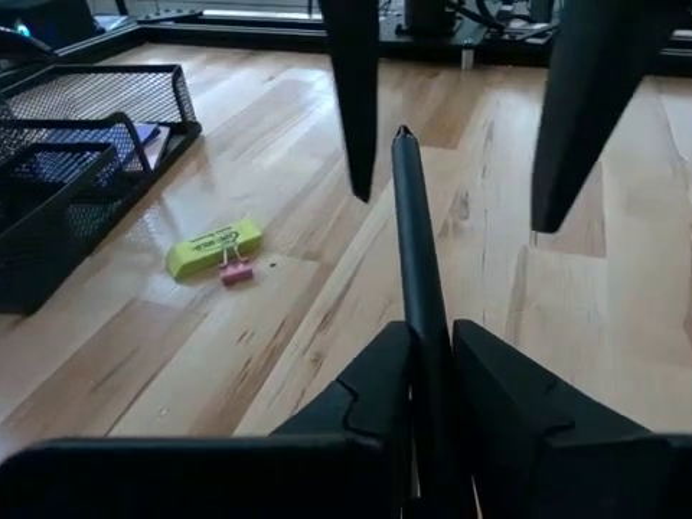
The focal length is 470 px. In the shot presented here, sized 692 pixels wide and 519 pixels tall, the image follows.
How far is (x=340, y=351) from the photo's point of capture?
0.20 meters

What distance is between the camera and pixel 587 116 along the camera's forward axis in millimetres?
87

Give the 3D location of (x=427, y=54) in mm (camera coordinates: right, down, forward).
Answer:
(86, -216, 485)

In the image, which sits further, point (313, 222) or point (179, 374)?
point (313, 222)

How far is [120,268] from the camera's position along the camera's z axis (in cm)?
25.8

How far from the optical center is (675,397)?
16.4 cm

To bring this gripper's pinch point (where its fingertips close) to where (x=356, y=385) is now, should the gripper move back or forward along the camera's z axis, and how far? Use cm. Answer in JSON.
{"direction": "back", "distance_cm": 3.5}

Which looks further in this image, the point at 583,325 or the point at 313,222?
the point at 313,222

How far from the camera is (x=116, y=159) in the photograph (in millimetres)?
291

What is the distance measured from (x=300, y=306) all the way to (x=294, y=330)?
16 millimetres

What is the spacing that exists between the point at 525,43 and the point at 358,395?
48.5cm

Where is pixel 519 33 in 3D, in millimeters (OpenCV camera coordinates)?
(179, -233, 465)

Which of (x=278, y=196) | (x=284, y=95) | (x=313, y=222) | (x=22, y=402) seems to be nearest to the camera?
(x=22, y=402)

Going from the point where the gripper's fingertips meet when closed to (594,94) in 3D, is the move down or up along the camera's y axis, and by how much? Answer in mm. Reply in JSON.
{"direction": "up", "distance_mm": 52}

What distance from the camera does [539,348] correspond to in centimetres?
18.9

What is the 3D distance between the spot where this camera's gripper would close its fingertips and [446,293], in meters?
0.12

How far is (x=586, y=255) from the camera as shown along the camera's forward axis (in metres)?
0.23

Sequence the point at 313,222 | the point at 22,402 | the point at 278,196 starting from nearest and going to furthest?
the point at 22,402
the point at 313,222
the point at 278,196

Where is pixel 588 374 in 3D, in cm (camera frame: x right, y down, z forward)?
(9.7, 4.6, 17.6)

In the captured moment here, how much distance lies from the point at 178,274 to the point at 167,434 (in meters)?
0.09

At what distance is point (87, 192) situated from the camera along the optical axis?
0.27 meters

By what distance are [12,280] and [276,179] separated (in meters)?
0.15

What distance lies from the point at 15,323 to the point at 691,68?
0.55m

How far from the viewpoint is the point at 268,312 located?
22.2 cm

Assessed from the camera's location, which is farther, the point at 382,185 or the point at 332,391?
the point at 382,185

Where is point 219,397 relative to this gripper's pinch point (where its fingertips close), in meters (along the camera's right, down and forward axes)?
(-0.070, 0.034, 0.080)

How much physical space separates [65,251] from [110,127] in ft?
0.27
